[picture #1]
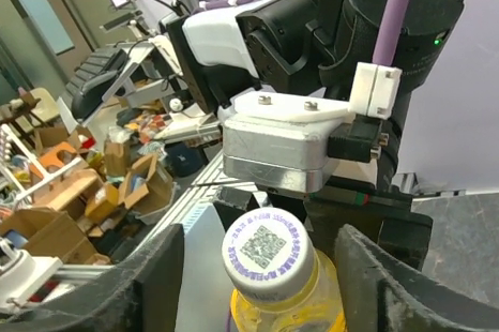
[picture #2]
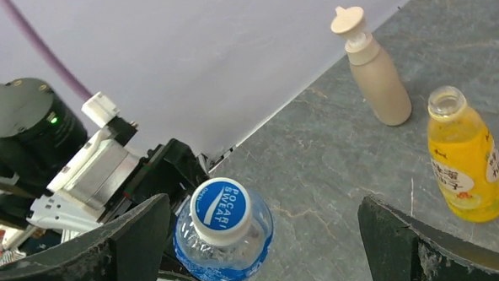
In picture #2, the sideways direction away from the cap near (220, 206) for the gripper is right.
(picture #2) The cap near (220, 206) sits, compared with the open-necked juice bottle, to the left in the photo.
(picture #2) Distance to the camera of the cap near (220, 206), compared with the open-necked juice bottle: closer.
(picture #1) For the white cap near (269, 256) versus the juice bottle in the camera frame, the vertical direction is up.
